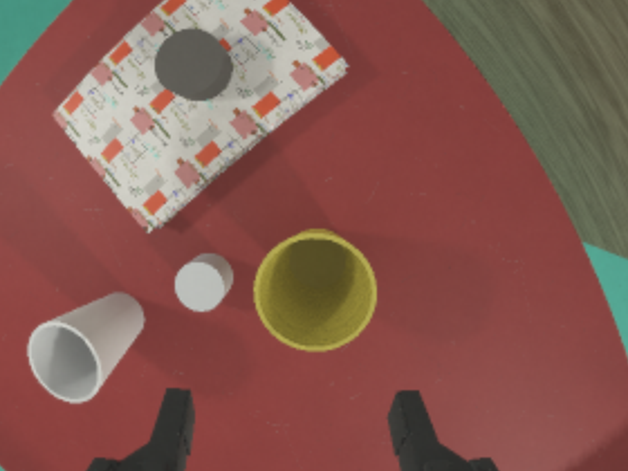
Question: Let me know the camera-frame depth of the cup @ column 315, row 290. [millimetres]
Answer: Depth: 353 millimetres.

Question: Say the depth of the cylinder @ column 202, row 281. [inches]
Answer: Close to 13 inches.

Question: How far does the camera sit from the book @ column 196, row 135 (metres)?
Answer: Roughly 0.32 metres from the viewpoint.

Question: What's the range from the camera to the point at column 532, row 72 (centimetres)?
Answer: Roughly 76 centimetres.

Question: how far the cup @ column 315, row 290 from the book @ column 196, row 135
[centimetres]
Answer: Roughly 15 centimetres.

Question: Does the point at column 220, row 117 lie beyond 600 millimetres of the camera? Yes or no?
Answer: no

